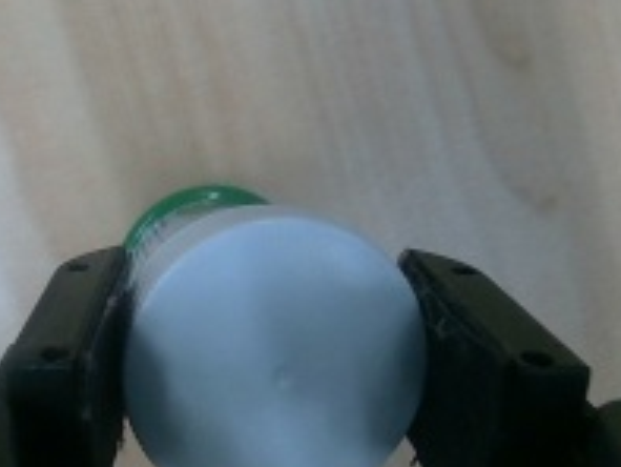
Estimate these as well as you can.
- Which would the camera see as farther away: the spot at (x=80, y=74) or the spot at (x=597, y=402)?
a: the spot at (x=597, y=402)
b: the spot at (x=80, y=74)
- a
- In terms of depth, which comes first from the camera: the spot at (x=225, y=399) or the spot at (x=455, y=86)?
a: the spot at (x=455, y=86)
b: the spot at (x=225, y=399)
- b
- checking depth order, the spot at (x=515, y=61) or the spot at (x=42, y=339) nearer the camera?
a: the spot at (x=42, y=339)
b: the spot at (x=515, y=61)
- a
- Roughly how far is the spot at (x=83, y=455) from the spot at (x=455, y=86) in the actual scene?
a: 46 millimetres
b: 74 millimetres
c: 118 millimetres
d: 187 millimetres
- c
- Checking: how far is the spot at (x=83, y=455) from my camera right now?
a: 71 millimetres
b: 44 millimetres
- a
- how far between the spot at (x=225, y=399) and the spot at (x=42, y=339)
a: 47 millimetres
b: 24 millimetres
- b
